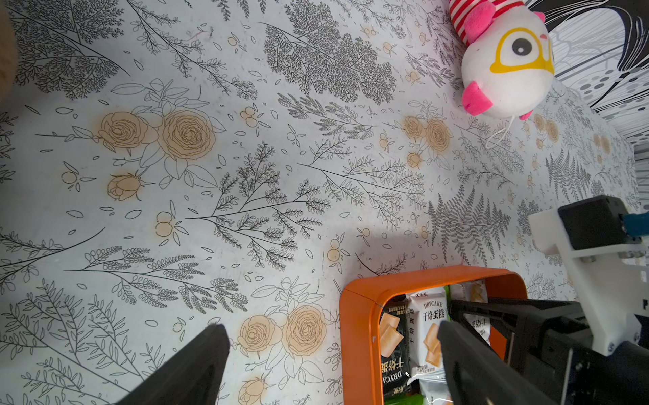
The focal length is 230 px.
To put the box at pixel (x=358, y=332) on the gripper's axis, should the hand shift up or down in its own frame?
down
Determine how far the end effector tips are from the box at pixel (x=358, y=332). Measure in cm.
9.8 centimetres
